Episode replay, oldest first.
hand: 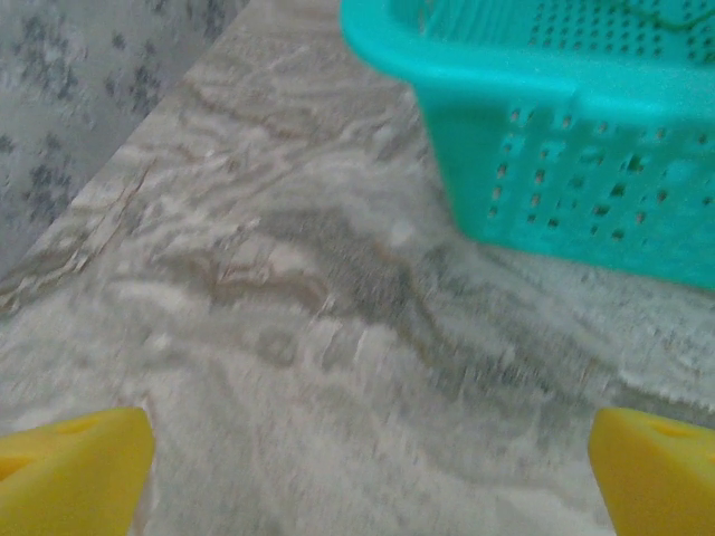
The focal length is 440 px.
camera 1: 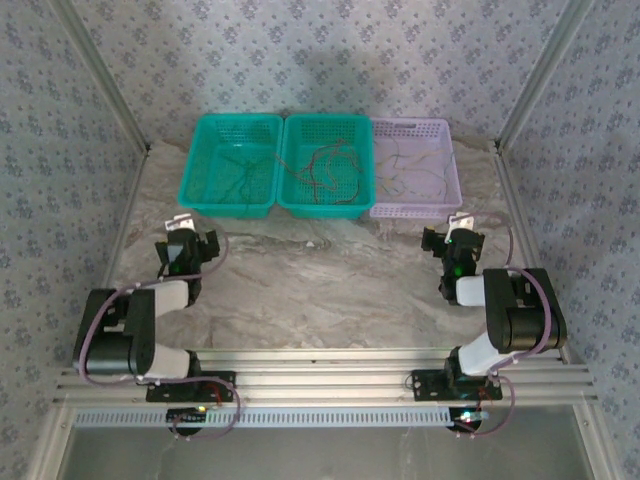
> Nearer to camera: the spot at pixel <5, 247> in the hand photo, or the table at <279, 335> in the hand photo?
Checking the spot at pixel <5, 247> in the hand photo against the table at <279, 335> in the hand photo, the one with less depth is the table at <279, 335> in the hand photo.
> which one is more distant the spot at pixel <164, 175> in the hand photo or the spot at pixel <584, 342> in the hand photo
Between the spot at pixel <164, 175> in the hand photo and the spot at pixel <584, 342> in the hand photo, the more distant from the lens is the spot at pixel <164, 175> in the hand photo.
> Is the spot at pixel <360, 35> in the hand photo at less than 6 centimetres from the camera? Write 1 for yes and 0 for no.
0
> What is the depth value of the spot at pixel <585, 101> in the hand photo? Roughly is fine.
From the lens, the spot at pixel <585, 101> in the hand photo is about 8 centimetres away.
